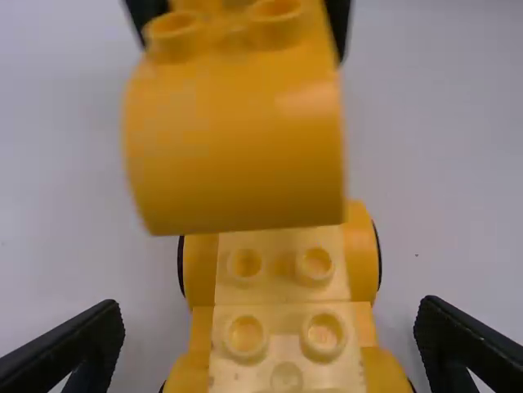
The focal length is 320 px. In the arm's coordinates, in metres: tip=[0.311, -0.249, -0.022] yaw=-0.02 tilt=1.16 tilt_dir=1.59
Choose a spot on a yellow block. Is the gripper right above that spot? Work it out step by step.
Yellow block: at (233, 143)
Going straight down, the gripper lands at: (270, 315)
Gap right in the picture ≈ 0.001 m
Gap up in the picture ≈ 0.000 m
Picture right, in the arm's axes = (cos(yaw), sin(yaw)) = (cos(-0.02), sin(-0.02)) = (1.000, -0.020)
Picture up, in the arm's axes = (-sin(yaw), cos(yaw)) = (0.020, 1.000)
Move = gap right × picture right + gap up × picture up = 0.001 × (1.000, -0.020) + 0.000 × (0.020, 1.000) = (0.001, 0.000) m
New position = tip + move = (0.311, -0.249) + (0.001, 0.000) = (0.312, -0.249) m
Distance to move = √(0.001² + 0.000²) = 0.001 m
Lined up (within 0.02 m)? 0.001 < 0.02, so yes
